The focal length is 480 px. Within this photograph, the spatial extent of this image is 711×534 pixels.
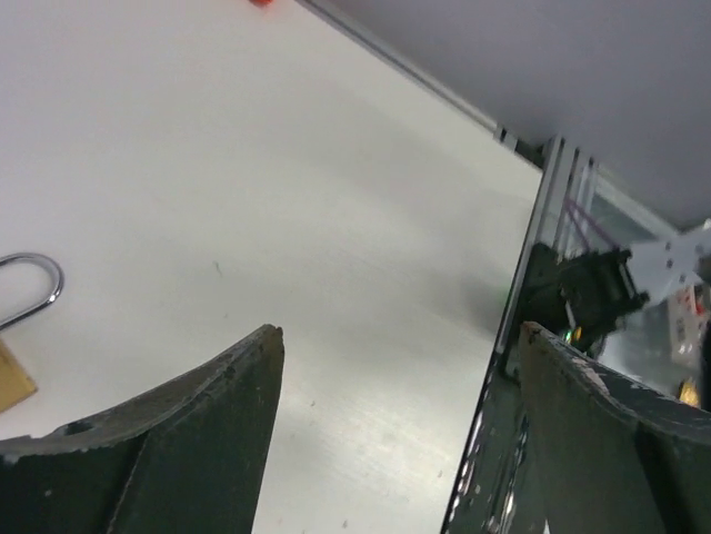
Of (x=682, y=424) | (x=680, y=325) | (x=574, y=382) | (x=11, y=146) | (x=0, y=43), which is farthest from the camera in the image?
(x=680, y=325)

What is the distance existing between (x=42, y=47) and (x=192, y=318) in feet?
0.993

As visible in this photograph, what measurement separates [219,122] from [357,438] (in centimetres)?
35.7

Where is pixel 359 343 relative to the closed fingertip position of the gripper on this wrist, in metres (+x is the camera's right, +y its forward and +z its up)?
(-0.009, 0.349, -0.059)

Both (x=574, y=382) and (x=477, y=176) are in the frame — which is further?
(x=477, y=176)

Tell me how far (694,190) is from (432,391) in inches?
21.86

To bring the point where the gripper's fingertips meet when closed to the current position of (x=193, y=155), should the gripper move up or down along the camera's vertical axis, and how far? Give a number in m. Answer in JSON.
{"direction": "up", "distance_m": 0.133}

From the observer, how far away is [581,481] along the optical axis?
0.293 ft

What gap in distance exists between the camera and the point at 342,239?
1.750 ft

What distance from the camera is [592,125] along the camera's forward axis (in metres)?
0.687

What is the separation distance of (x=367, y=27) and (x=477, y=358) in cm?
49.7

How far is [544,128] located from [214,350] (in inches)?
23.00

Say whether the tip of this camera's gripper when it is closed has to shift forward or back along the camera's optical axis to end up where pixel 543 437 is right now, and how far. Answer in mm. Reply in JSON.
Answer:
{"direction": "back", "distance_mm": 35}

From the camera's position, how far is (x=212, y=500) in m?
0.094

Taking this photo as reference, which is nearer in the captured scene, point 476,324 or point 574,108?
point 476,324

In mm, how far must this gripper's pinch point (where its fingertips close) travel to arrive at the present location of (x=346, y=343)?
350

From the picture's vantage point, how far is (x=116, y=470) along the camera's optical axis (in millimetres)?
64

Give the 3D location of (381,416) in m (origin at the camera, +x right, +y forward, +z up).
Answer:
(0.027, 0.479, -0.149)

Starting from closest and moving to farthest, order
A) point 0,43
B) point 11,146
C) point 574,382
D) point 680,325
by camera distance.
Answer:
point 574,382 → point 11,146 → point 0,43 → point 680,325

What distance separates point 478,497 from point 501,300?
0.226 meters

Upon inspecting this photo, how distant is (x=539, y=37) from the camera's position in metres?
0.617

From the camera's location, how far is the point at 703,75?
0.563 meters

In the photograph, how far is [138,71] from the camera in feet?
1.702

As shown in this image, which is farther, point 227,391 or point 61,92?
point 61,92

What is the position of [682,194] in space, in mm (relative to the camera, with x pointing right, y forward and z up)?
(526, 718, 118)

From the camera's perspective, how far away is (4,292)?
0.412m

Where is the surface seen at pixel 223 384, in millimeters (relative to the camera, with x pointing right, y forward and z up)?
(-26, 100, -24)
